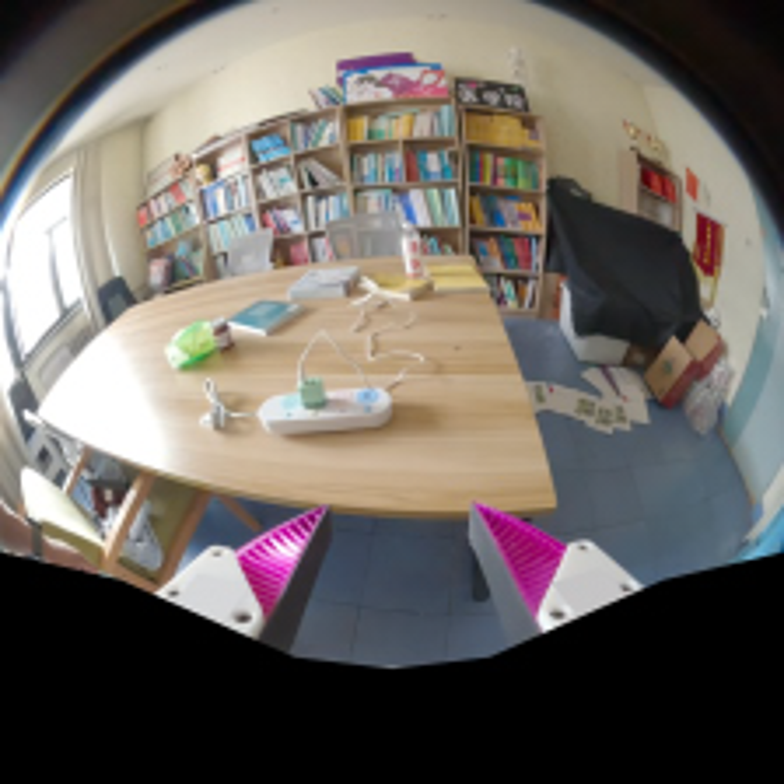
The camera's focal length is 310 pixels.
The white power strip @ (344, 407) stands 4 centimetres high.
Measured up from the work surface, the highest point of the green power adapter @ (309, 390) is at 8 centimetres.
